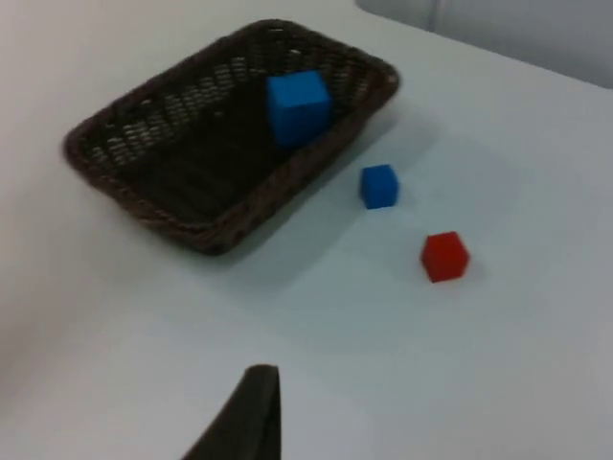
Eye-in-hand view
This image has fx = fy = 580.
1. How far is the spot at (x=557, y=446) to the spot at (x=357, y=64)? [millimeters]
400 millimeters
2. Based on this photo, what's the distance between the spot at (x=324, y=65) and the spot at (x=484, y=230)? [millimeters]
248 millimeters
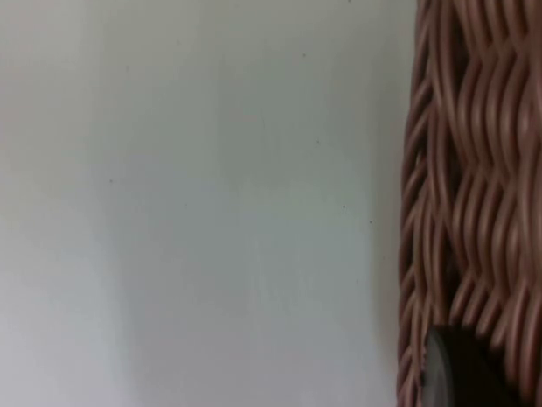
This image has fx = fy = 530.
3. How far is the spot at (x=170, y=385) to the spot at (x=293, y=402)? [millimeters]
57 millimeters
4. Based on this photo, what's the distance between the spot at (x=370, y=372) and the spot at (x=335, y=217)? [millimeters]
78 millimeters
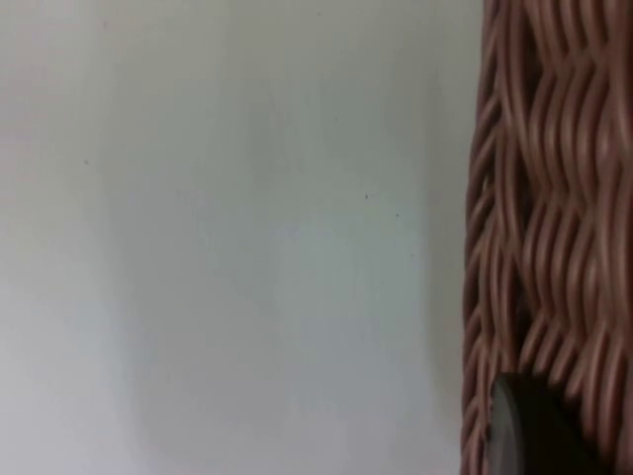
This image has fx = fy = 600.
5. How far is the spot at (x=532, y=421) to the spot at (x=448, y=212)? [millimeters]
132 millimeters
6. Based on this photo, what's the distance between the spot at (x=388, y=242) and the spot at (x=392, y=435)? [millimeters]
84 millimeters
